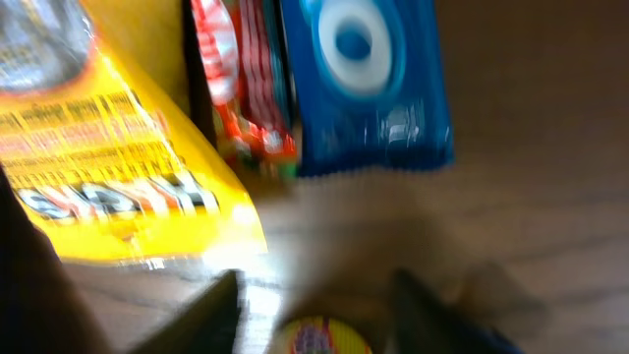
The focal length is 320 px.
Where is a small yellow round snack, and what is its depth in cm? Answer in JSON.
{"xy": [319, 339], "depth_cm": 14.9}
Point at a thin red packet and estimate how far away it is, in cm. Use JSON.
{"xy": [242, 88], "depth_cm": 11.4}
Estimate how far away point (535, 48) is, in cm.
12.0
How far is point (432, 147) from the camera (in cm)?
10.8
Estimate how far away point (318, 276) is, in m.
0.152
